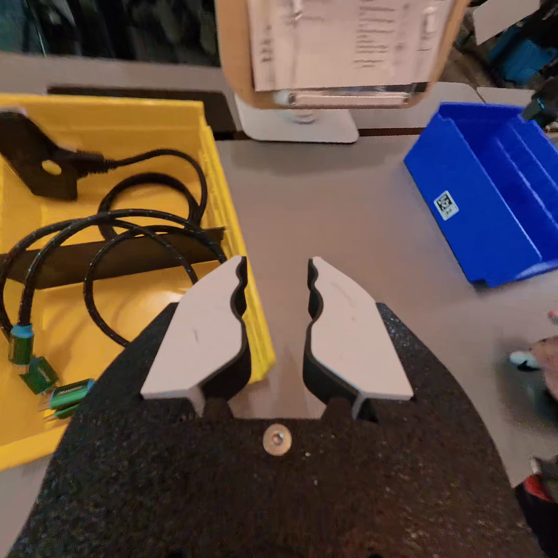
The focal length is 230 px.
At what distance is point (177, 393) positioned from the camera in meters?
0.06

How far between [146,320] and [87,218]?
0.12m

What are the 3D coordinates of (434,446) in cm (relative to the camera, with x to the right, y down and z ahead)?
(3.4, 3.7, 5.1)

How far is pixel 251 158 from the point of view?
0.38m

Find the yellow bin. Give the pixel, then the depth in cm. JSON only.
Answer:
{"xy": [220, 187], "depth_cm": 23.0}

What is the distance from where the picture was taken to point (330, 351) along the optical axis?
73 millimetres

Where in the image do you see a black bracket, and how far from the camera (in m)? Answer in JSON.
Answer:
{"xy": [39, 163], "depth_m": 0.237}

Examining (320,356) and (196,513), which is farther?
(320,356)

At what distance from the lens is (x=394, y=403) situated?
6.0cm

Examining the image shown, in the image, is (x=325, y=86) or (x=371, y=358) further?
(x=325, y=86)

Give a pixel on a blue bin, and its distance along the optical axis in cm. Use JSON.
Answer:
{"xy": [483, 199], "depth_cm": 34.3}

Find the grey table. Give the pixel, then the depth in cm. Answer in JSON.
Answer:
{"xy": [347, 211], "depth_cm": 38.6}

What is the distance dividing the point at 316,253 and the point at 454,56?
11.427 ft

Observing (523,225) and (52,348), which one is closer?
(52,348)

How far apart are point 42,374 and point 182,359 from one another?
0.772 feet

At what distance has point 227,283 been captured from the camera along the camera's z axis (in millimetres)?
102

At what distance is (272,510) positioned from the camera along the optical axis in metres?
0.04

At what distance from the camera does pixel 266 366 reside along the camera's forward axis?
19.1 centimetres

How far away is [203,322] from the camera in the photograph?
3.26 inches

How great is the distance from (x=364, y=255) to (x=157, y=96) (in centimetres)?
41.9

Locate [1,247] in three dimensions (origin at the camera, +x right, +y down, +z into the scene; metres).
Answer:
(-0.248, -0.028, 0.209)
